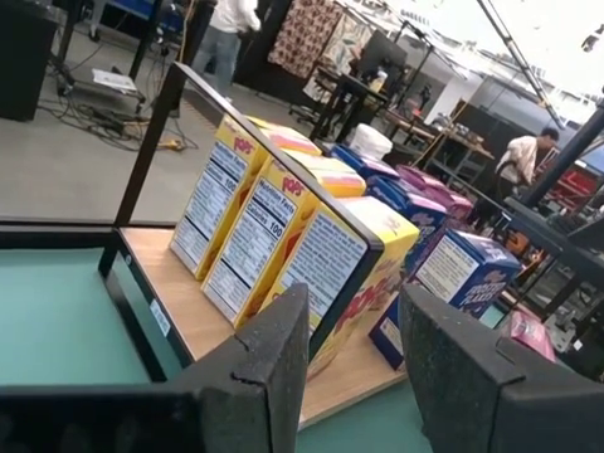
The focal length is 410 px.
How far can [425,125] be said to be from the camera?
13.615 feet

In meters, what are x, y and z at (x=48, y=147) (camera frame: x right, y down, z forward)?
(-1.179, -0.367, 1.935)

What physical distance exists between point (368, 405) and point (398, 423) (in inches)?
1.22

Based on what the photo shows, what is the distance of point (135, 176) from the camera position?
0.32 metres

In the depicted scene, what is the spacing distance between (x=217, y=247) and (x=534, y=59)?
4485 mm

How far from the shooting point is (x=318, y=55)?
4.67 metres

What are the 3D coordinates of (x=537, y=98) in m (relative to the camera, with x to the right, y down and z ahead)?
(2.277, -1.233, 3.822)

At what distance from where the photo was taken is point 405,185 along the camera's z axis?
14.98 inches

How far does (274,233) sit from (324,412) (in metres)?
0.13

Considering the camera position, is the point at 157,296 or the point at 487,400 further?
the point at 157,296

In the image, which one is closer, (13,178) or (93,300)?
(93,300)

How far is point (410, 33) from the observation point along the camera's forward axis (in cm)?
426.0

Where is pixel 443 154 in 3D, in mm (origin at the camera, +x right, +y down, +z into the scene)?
(1526, -779, 4326)

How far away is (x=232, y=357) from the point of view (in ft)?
0.22

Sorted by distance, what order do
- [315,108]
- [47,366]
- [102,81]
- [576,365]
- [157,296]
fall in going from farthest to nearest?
[315,108] > [102,81] > [576,365] > [157,296] > [47,366]

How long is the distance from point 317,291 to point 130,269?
16.3 cm

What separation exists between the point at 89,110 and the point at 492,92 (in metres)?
3.61

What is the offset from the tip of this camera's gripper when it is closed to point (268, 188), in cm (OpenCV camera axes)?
(-3.6, -4.5, 15.8)

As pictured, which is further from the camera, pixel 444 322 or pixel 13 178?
pixel 13 178

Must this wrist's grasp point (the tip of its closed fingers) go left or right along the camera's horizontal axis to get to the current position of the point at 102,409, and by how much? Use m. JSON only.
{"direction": "left", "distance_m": 0.032}

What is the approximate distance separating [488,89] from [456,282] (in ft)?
14.27

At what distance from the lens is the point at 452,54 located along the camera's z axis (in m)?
4.11

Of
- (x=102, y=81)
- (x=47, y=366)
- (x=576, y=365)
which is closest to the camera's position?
(x=47, y=366)

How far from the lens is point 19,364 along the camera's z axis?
23.9 cm

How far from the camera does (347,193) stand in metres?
0.28

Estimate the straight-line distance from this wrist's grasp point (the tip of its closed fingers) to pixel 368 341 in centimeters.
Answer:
29.7

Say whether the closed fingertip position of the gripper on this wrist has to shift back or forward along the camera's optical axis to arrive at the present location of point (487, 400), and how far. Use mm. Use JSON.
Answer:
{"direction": "back", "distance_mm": 48}
